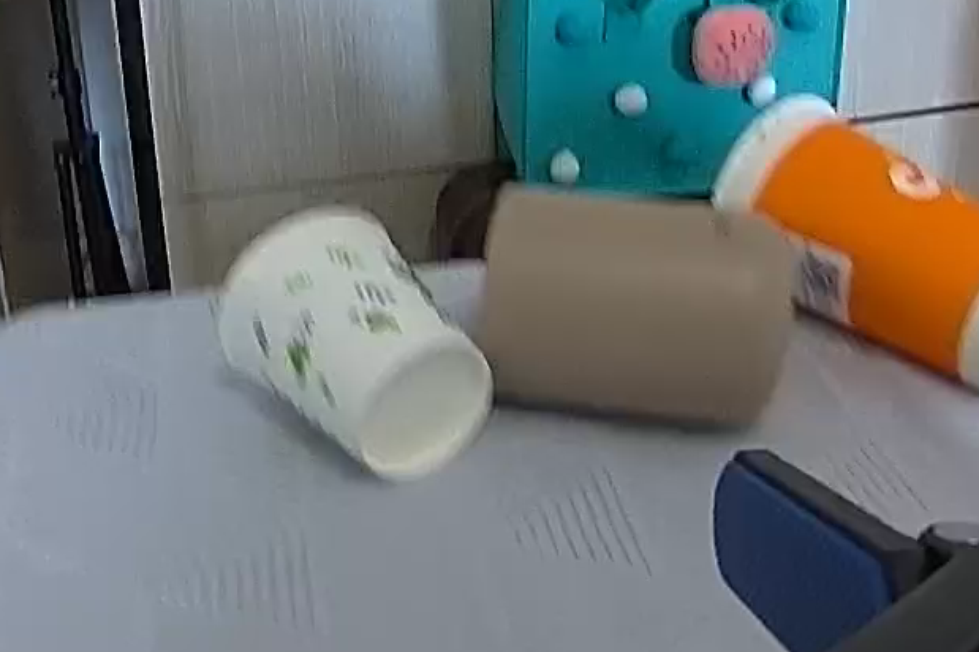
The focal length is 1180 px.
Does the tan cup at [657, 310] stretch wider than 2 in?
yes
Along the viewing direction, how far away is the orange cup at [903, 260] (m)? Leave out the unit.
0.412
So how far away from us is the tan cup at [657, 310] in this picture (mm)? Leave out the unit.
380
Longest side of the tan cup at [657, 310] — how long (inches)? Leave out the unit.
4.1
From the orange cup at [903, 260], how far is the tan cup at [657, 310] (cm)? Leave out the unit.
11.6
